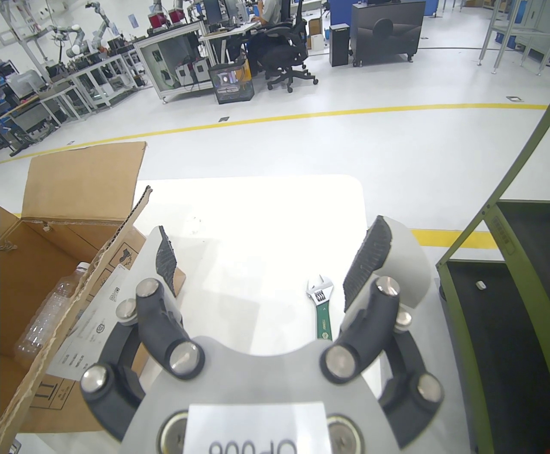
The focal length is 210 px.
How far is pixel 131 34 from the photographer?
4113mm

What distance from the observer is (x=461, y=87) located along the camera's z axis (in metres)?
1.88

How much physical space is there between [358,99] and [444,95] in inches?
31.51

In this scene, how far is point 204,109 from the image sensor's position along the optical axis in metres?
2.69

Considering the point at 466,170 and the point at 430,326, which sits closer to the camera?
the point at 430,326

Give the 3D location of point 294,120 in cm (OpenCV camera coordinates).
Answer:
(25.8, -96.7, 200.6)

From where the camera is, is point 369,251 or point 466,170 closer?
point 369,251

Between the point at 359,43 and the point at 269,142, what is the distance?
2.05 meters

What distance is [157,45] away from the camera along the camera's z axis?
107.47 inches

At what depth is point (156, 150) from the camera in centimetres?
217.4

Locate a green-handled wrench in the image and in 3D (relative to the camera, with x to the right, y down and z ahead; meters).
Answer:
[322, 307], at (0.079, 0.130, 0.301)

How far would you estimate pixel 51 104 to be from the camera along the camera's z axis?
367.2 centimetres

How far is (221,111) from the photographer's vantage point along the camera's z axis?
99.87 inches

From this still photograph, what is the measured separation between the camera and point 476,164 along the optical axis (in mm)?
1217

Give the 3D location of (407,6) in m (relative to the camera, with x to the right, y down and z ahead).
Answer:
(1.608, -2.457, 2.093)

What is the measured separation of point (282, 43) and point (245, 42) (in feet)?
1.55

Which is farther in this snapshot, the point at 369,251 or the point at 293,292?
the point at 293,292

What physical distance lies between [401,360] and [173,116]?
3326 mm
